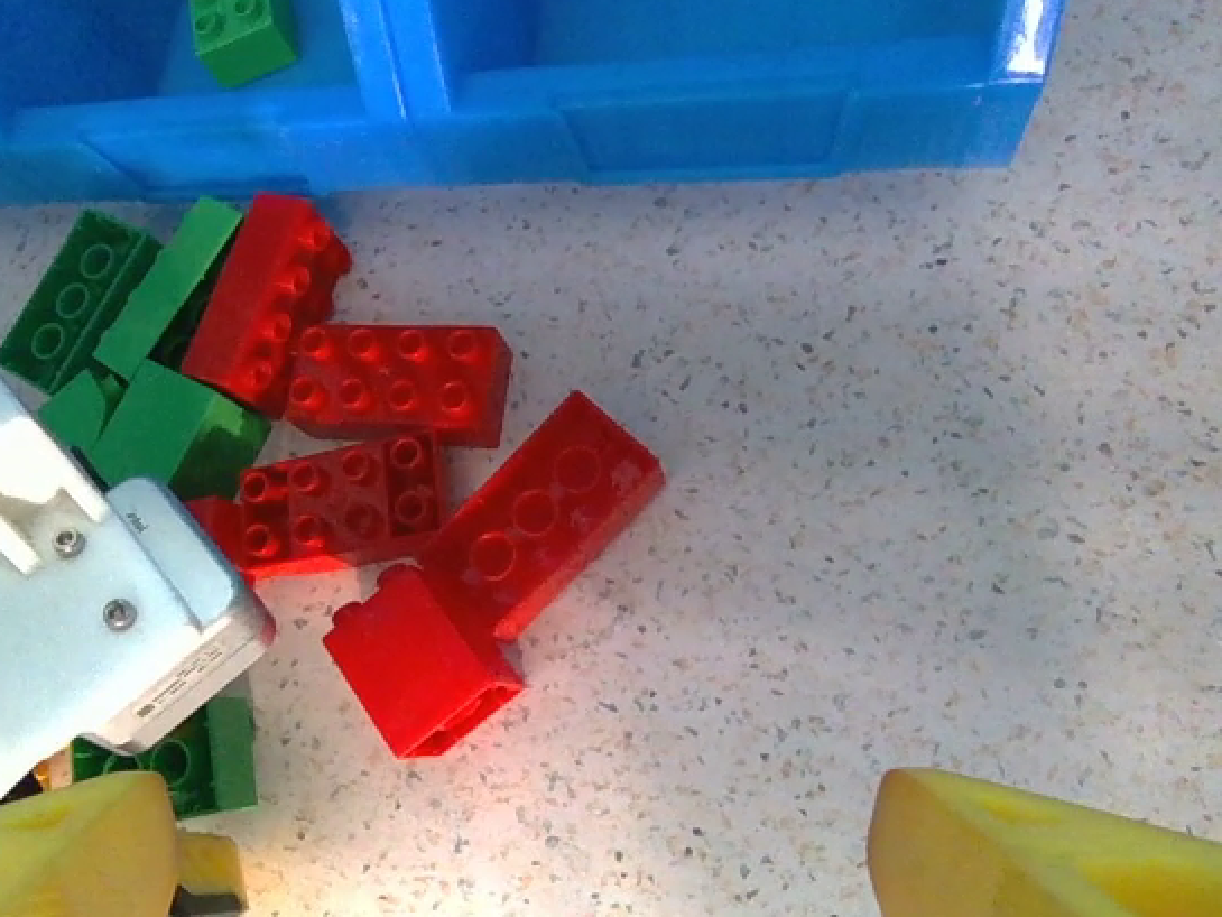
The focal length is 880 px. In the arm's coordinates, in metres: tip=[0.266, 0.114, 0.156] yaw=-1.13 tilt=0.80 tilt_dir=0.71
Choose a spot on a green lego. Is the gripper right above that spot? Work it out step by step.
Green lego: pixel (243, 7)
Spot straight below the gripper: (667, 788)
Gap right in the image ~ -0.131 m
Gap up in the image ~ 0.262 m
Image right, in the arm's axes = (cos(yaw), sin(yaw)) = (cos(-1.13), sin(-1.13)) = (0.427, -0.904)
Image up, in the arm's axes = (-sin(yaw), cos(yaw)) = (0.904, 0.427)
Move = gap right * image right + gap up * image up = -0.131 * (0.427, -0.904) + 0.262 * (0.904, 0.427) = (0.181, 0.230) m
Goal = tip + move = (0.266, 0.114) + (0.181, 0.230) = (0.447, 0.344) m
Distance to move = sqrt(0.181**2 + 0.230**2) = 0.293 m
Lined up (within 0.02 m)? 0.293 >= 0.02, so no
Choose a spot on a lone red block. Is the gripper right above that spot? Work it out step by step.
Lone red block: pixel (422, 658)
Spot straight below the gripper: (667, 788)
Gap right in the image ~ -0.056 m
Gap up in the image ~ 0.032 m
Image right, in the arm's axes = (cos(yaw), sin(yaw)) = (cos(-1.13), sin(-1.13)) = (0.427, -0.904)
Image up, in the arm's axes = (-sin(yaw), cos(yaw)) = (0.904, 0.427)
Move = gap right * image right + gap up * image up = -0.056 * (0.427, -0.904) + 0.032 * (0.904, 0.427) = (0.005, 0.064) m
Goal = tip + move = (0.266, 0.114) + (0.005, 0.064) = (0.271, 0.178) m
Distance to move = sqrt(0.005**2 + 0.064**2) = 0.064 m
Lined up (within 0.02 m)? 0.064 >= 0.02, so no
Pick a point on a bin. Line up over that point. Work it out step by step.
Bin: pixel (684, 124)
Spot straight below the gripper: (667, 788)
Gap right in the image ~ 0.019 m
Gap up in the image ~ 0.162 m
Image right, in the arm's axes = (cos(yaw), sin(yaw)) = (cos(-1.13), sin(-1.13)) = (0.427, -0.904)
Image up, in the arm's axes = (-sin(yaw), cos(yaw)) = (0.904, 0.427)
Move = gap right * image right + gap up * image up = 0.019 * (0.427, -0.904) + 0.162 * (0.904, 0.427) = (0.155, 0.052) m
Goal = tip + move = (0.266, 0.114) + (0.155, 0.052) = (0.421, 0.166) m
Distance to move = sqrt(0.155**2 + 0.052**2) = 0.163 m
Lined up already (within 0.02 m)? 0.163 >= 0.02, so no
